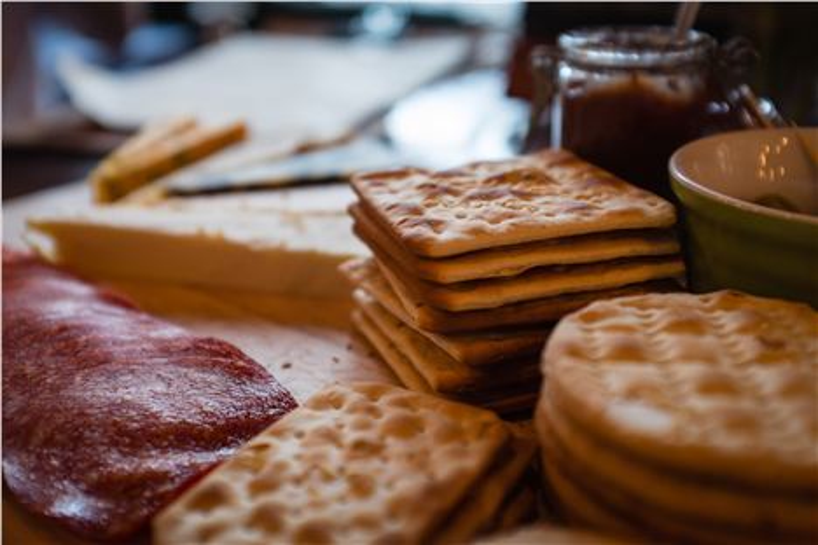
the wedge of cheese at column 203, row 248 depth estimate: 471 millimetres
the white paper sheet depth estimate: 802 millimetres
the square cracker at column 481, row 318 depth estimate: 358 millimetres
the stack of crackers at column 497, row 266 depth estimate: 354 millimetres
the stack of crackers at column 497, row 266 breadth: 66 millimetres
